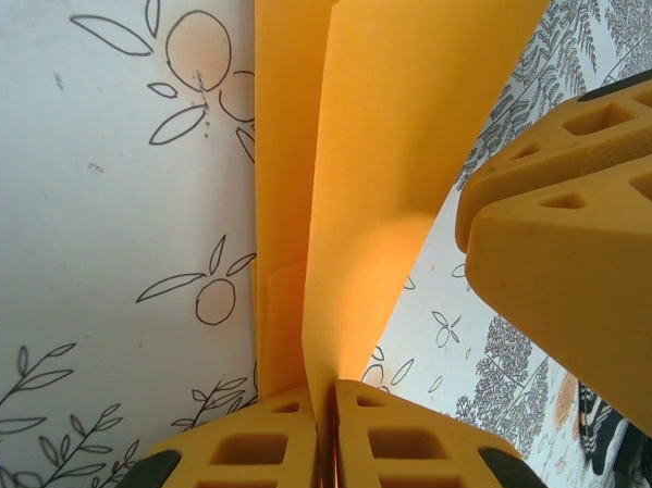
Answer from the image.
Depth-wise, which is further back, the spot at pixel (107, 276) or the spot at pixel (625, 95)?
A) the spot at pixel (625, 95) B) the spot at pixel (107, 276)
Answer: A)
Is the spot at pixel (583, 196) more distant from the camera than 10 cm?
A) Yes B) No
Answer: B)
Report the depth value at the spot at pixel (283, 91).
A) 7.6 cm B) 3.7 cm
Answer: A)
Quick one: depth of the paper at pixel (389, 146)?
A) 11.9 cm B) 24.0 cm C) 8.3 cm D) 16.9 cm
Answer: C)
